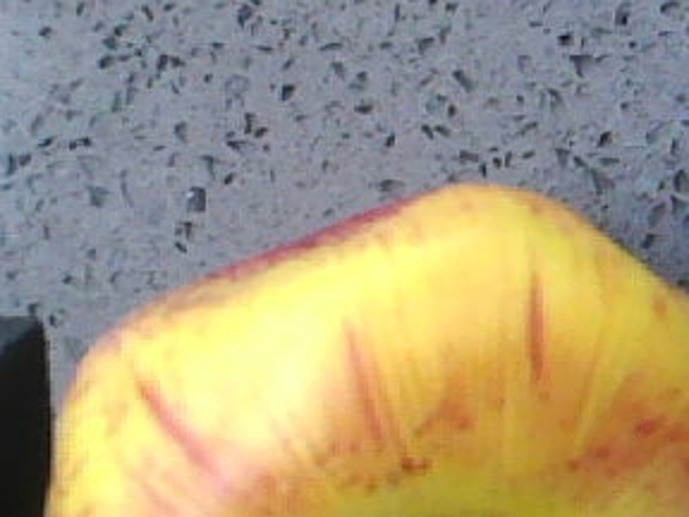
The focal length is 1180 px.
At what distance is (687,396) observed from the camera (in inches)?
3.61

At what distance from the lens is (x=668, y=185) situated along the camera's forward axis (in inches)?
5.87

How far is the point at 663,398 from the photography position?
0.091 meters

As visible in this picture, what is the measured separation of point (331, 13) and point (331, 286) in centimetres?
6.5

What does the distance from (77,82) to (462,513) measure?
0.275ft

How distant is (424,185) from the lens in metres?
0.149

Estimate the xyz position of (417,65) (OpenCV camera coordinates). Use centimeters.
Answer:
(0.9, -2.5, 15.0)

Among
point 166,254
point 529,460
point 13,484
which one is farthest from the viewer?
point 166,254

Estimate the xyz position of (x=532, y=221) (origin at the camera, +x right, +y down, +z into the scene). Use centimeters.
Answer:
(1.6, -0.3, 9.8)

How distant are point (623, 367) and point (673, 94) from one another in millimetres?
69

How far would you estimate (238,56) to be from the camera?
0.492 ft

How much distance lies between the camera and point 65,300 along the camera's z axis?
149 mm

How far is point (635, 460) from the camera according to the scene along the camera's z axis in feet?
0.296

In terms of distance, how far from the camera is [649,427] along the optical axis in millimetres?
90

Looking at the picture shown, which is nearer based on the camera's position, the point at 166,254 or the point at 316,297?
the point at 316,297

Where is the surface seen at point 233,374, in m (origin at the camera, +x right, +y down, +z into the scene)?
(-0.008, 0.009, 0.092)

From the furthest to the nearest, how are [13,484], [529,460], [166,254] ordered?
[166,254]
[13,484]
[529,460]

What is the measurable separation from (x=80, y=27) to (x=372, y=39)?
3.7 cm

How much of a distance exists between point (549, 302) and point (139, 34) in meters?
0.079

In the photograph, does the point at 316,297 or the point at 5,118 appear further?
the point at 5,118

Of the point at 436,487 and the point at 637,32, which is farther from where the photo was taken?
the point at 637,32

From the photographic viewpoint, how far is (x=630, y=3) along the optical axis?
15.0 cm
